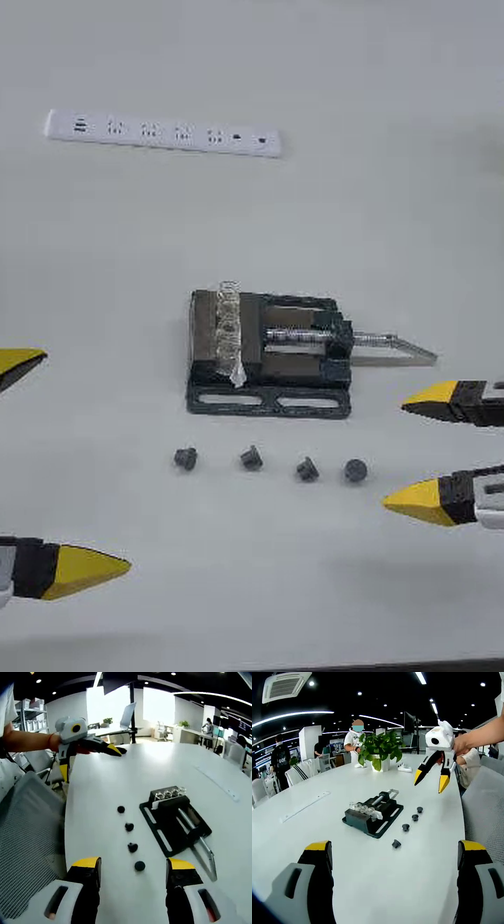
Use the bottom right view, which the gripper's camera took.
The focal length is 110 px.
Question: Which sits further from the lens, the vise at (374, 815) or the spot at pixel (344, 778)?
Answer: spot at pixel (344, 778)

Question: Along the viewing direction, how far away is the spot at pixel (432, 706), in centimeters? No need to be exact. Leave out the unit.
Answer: 266

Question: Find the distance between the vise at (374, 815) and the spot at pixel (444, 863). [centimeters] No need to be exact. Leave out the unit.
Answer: 20

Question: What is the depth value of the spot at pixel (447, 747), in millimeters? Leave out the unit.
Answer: 236

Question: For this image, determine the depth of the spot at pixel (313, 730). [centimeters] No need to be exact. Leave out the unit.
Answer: 417

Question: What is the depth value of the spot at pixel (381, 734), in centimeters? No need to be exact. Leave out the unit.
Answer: 69

